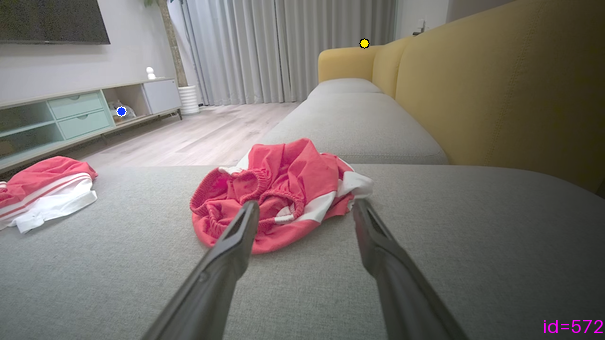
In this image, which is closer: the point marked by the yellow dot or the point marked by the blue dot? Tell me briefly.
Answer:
Looks like the point marked by the blue dot.
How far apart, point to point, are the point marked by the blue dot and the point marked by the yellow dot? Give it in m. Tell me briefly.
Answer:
About 3.07 m.
